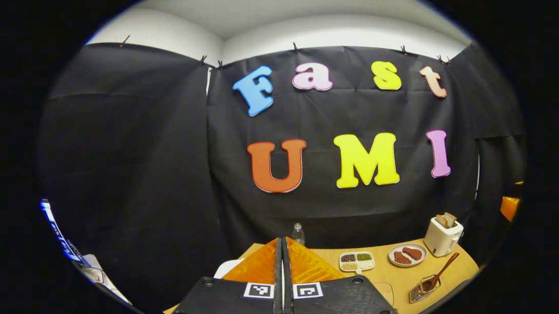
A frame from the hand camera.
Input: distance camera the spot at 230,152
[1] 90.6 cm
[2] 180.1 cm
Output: [1] 90.6 cm
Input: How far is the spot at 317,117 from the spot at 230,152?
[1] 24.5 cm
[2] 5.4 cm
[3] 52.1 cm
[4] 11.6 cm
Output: [3] 52.1 cm
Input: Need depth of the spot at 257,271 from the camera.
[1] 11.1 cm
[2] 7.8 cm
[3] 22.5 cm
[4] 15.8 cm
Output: [2] 7.8 cm
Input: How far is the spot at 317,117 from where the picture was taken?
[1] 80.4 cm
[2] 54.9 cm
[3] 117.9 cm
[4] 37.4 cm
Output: [1] 80.4 cm
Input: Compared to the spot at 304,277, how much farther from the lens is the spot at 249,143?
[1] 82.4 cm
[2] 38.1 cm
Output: [1] 82.4 cm
